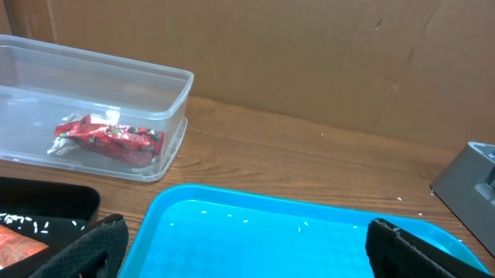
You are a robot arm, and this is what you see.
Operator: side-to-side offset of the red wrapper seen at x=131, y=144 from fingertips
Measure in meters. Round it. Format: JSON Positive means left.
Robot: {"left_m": 0.14}
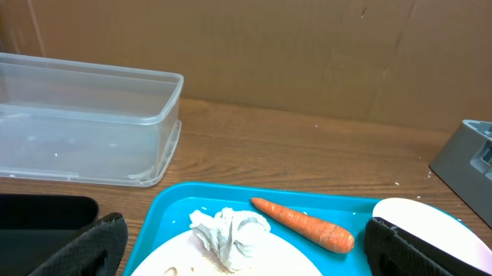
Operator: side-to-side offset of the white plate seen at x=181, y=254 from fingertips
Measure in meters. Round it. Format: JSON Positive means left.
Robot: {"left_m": 0.06}
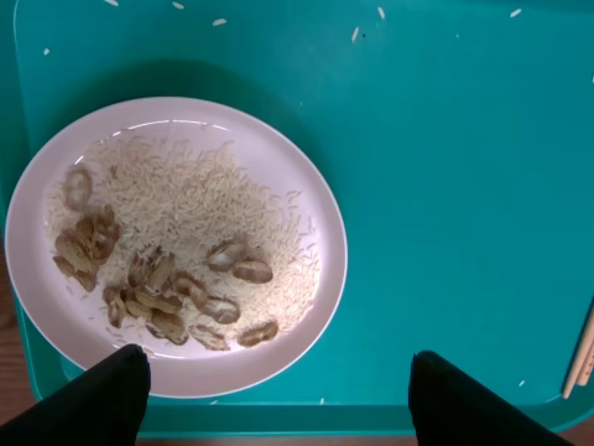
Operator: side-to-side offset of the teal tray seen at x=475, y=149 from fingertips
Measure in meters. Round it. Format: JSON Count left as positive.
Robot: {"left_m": -0.11}
